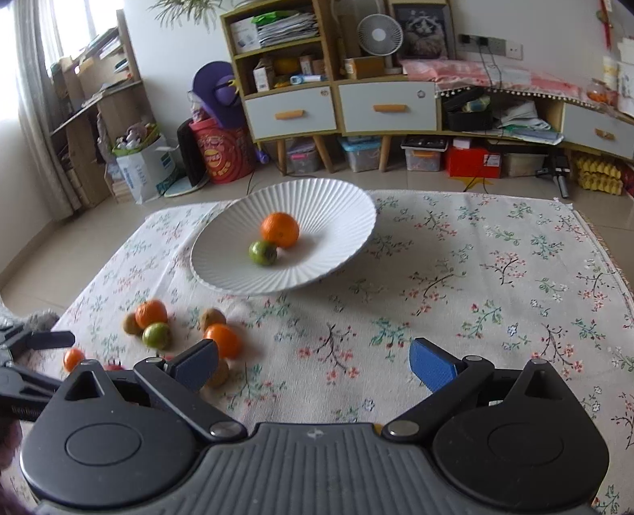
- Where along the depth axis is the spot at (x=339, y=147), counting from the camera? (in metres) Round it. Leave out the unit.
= 1.27
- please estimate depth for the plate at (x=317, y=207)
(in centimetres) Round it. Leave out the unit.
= 38
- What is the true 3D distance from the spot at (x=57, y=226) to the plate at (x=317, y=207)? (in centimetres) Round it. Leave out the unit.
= 251
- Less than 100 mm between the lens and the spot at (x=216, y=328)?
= no
